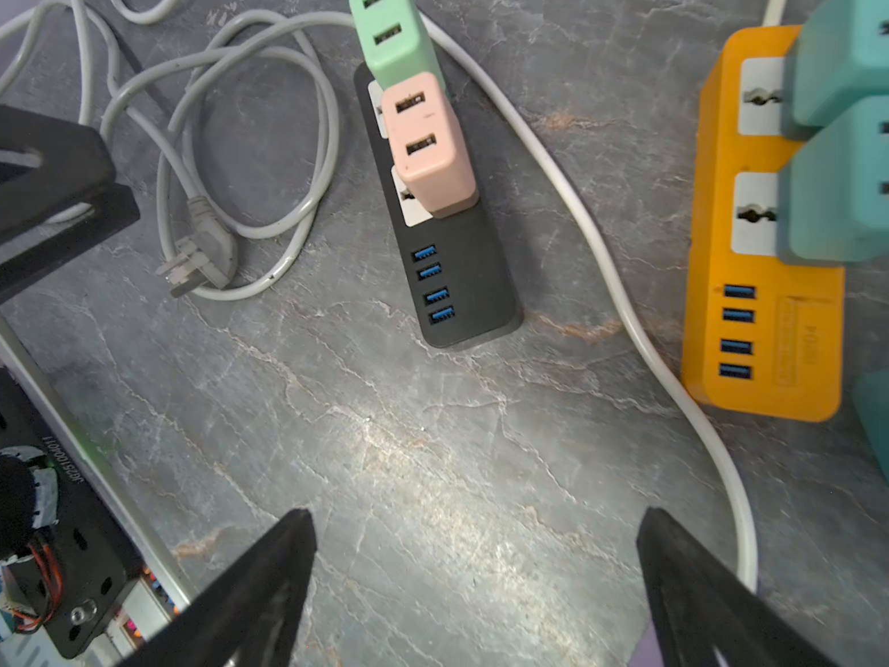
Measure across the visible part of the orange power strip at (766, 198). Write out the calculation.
True span: about 15.9 cm
Edges: (760, 414), (772, 26)
Span in the image = sqrt((772 - 760)^2 + (414 - 26)^2) = 388 px
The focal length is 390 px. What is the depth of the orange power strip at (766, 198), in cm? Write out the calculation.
Depth = focal length * true span / span in the image = 390 * 15.9 / 388 = 16.0 cm
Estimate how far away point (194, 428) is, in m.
0.25
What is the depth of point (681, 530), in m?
0.08
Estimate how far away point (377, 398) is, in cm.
22.5
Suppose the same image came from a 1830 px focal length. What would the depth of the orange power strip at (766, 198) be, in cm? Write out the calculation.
Depth = focal length * true span / span in the image = 1830 * 15.9 / 388 = 75.0 cm
